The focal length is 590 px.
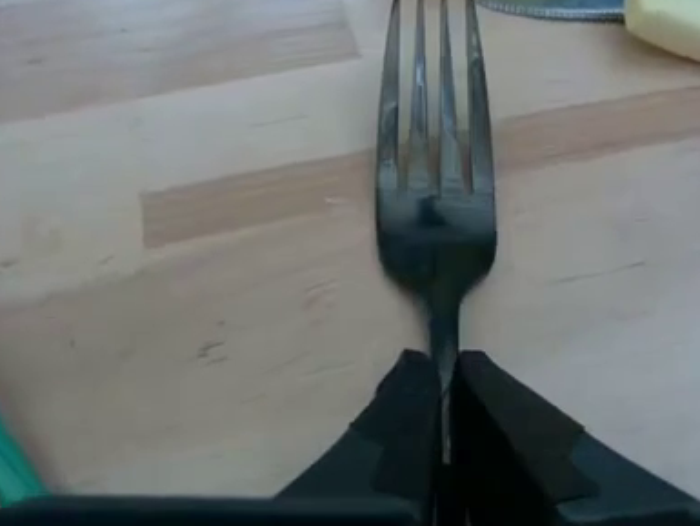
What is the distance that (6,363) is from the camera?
111 mm

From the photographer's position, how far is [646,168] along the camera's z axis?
0.124m

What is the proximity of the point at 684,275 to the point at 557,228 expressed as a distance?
0.026 metres

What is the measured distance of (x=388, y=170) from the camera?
118 millimetres

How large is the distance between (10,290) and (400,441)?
0.295ft

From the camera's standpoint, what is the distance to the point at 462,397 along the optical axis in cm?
8.5

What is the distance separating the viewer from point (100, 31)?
0.494 ft

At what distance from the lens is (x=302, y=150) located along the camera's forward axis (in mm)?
131

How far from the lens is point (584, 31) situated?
0.471 feet

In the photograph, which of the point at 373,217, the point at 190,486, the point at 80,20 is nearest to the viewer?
the point at 190,486

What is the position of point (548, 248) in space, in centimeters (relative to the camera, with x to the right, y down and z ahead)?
(4.0, -0.3, 11.7)

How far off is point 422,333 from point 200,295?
0.044 meters

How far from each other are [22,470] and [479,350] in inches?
3.12

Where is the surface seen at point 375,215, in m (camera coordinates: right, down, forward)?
(0.005, -0.009, 0.117)

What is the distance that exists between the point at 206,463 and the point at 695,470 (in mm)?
84

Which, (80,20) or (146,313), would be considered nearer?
(146,313)

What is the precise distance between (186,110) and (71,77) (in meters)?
0.031

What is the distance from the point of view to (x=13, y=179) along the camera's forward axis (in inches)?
5.13

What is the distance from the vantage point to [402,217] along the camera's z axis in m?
0.113

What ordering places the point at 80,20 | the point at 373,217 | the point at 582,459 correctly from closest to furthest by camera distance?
1. the point at 582,459
2. the point at 373,217
3. the point at 80,20

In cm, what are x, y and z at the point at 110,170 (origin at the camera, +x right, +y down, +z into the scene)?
(-5.2, -2.0, 13.0)

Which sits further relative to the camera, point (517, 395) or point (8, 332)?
point (8, 332)

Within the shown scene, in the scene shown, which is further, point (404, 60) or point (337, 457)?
point (404, 60)
